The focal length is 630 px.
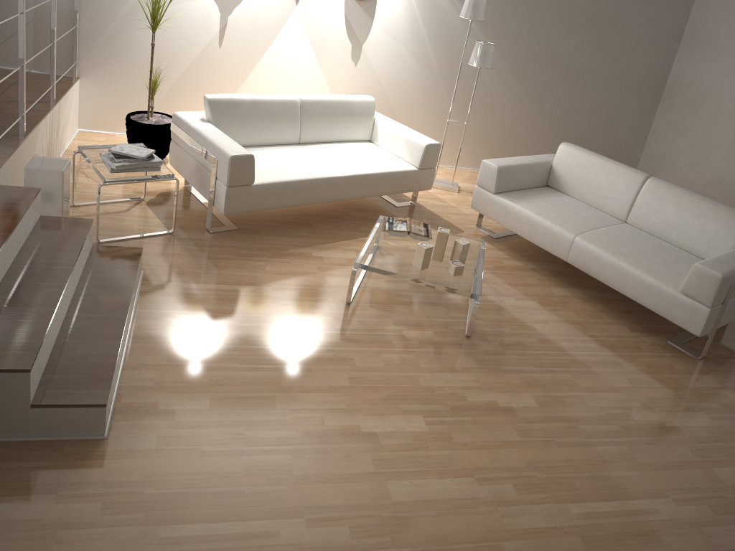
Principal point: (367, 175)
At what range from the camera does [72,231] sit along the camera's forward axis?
10.1ft

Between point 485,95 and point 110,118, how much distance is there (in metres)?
3.37

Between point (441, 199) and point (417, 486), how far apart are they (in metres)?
3.11

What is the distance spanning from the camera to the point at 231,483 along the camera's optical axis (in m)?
2.23

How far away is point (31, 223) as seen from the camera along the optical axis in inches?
118

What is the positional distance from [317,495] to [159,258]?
180cm

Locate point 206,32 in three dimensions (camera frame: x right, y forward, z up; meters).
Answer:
(-1.34, 5.23, 1.18)

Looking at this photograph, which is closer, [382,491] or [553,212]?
[382,491]

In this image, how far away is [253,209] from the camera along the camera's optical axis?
3933mm

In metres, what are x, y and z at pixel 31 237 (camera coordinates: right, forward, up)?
(-1.59, 2.97, -0.29)

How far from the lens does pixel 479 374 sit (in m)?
3.10

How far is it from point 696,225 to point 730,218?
0.65 feet

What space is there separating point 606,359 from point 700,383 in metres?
0.50

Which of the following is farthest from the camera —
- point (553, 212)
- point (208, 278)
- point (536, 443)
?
point (553, 212)

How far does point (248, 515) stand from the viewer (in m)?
2.12

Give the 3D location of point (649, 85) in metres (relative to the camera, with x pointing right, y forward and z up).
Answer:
(2.84, 6.33, 0.91)

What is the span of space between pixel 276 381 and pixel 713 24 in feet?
17.3

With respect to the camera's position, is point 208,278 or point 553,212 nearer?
point 208,278

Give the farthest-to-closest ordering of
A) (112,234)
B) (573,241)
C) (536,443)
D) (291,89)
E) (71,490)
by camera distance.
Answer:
1. (291,89)
2. (573,241)
3. (112,234)
4. (536,443)
5. (71,490)

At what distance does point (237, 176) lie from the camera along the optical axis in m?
3.77

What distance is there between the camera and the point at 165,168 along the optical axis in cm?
380

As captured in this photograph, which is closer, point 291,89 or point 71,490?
point 71,490

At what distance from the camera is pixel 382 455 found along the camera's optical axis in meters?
2.48
